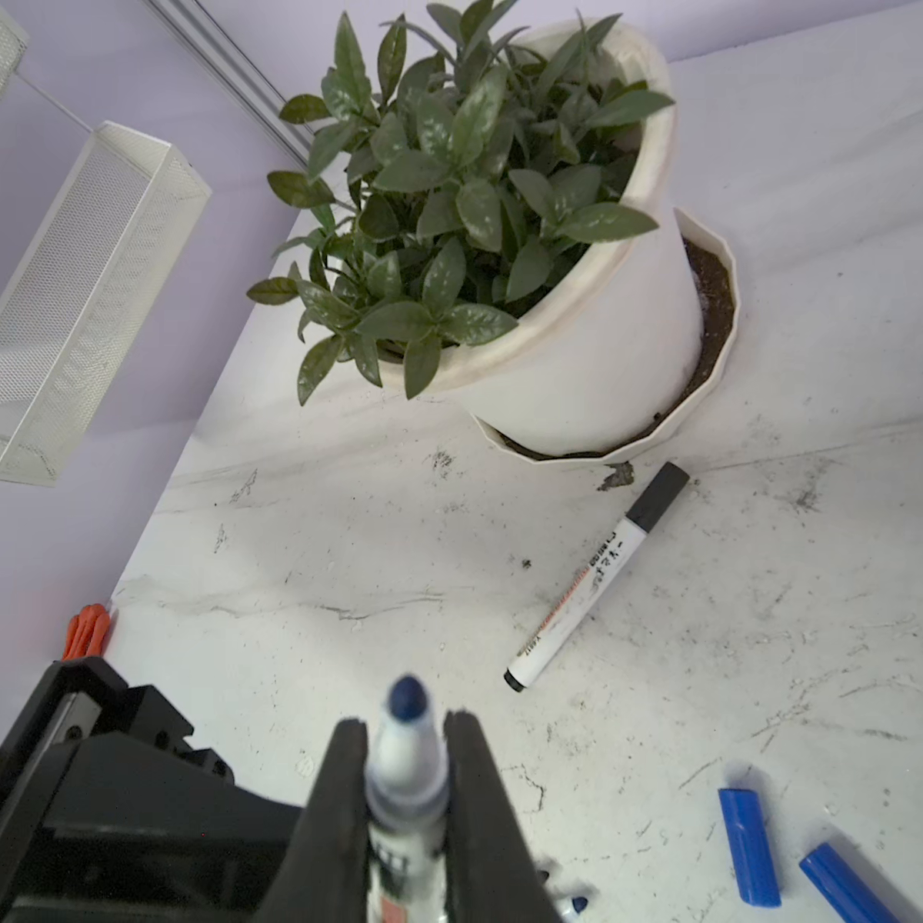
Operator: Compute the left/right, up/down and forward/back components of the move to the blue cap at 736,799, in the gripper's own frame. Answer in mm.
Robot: 134 millimetres right / 120 millimetres down / 60 millimetres forward
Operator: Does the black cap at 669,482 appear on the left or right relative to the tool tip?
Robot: Right
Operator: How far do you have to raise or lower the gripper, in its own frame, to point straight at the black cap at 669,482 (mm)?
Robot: 44 millimetres down
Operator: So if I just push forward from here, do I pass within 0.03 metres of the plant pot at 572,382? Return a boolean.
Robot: False
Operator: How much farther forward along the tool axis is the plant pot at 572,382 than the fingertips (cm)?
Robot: 15.2 centimetres
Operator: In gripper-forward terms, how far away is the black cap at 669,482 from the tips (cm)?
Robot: 16.2 centimetres
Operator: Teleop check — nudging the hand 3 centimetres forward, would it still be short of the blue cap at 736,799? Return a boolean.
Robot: True
